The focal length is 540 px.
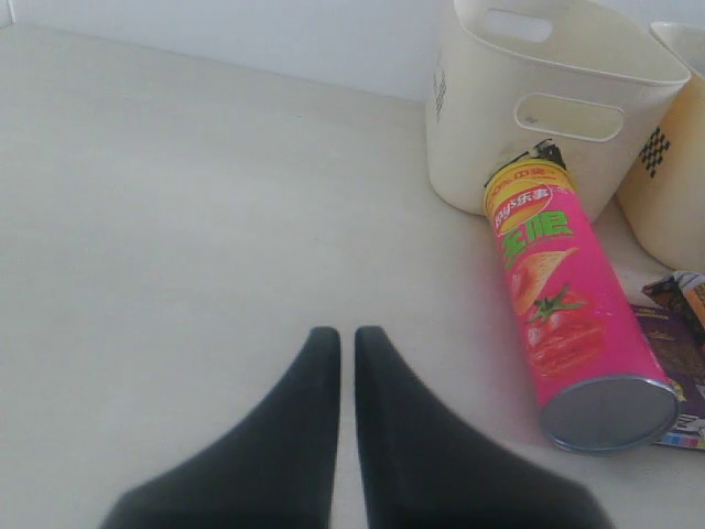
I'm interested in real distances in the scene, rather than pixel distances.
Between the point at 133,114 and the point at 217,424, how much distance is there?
0.351 meters

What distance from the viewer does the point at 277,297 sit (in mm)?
361

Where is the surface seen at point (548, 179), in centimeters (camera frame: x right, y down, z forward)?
(14.5, -4.5, 40.1)

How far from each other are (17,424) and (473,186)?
352mm

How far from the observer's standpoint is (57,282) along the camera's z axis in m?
0.341

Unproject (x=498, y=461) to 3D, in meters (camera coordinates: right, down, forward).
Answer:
(0.017, 0.025, 0.062)

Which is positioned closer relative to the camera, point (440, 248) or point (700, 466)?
point (700, 466)

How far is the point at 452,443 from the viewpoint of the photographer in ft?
0.221

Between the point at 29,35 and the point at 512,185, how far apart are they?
0.566 m

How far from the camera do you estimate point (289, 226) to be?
423 mm

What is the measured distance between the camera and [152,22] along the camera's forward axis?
0.638 metres

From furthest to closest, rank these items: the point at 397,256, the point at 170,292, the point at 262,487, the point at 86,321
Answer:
the point at 397,256 > the point at 170,292 > the point at 86,321 > the point at 262,487

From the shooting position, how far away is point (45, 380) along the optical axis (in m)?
0.287

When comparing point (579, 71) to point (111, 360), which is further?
point (579, 71)

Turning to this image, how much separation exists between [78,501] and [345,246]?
23.5 cm

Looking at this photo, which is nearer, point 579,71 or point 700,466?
point 700,466

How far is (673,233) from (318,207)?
0.294 meters

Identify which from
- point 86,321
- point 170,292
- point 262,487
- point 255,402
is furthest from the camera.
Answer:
point 170,292

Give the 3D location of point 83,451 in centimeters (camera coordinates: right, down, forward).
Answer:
(-12.8, 10.1, 26.2)

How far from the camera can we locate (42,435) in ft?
0.868

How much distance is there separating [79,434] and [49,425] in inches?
0.63

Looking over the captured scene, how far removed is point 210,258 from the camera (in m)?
0.381

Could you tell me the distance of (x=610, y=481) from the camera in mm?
295
